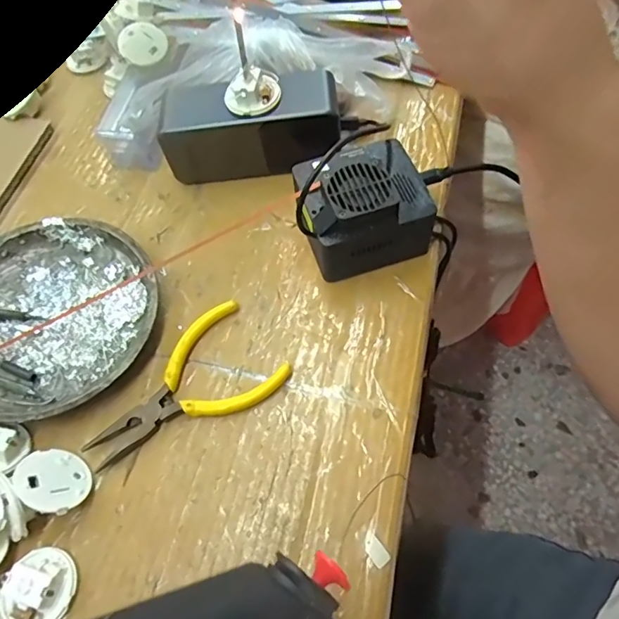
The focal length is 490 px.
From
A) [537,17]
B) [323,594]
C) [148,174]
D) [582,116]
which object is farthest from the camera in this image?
[148,174]

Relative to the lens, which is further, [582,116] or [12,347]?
[12,347]

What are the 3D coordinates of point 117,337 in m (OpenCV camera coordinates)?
(-0.127, 0.018, 0.327)

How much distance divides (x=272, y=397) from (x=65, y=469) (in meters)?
0.123

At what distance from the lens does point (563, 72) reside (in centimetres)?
18.4

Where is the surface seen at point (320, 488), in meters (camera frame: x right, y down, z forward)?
(0.006, 0.099, 0.274)

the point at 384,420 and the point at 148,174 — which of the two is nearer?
the point at 384,420

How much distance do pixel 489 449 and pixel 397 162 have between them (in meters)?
0.848

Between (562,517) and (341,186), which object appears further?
(562,517)

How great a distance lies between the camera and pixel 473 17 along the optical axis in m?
0.171

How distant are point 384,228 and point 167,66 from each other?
246mm

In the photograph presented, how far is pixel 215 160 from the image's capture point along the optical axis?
1.202 feet

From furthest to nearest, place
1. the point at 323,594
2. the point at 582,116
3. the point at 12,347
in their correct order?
1. the point at 12,347
2. the point at 582,116
3. the point at 323,594

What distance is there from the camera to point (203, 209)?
0.376 m

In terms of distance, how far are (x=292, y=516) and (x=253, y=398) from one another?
7.0 centimetres

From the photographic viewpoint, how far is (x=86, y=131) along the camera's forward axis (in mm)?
429

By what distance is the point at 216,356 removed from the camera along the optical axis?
31.6 centimetres

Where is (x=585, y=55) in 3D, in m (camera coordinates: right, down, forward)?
(0.104, -0.095, 0.185)

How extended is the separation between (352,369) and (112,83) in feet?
1.124

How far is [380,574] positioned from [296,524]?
0.049 metres

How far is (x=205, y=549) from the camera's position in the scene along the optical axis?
0.859ft

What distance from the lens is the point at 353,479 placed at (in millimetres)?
274

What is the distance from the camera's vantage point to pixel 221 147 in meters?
0.357
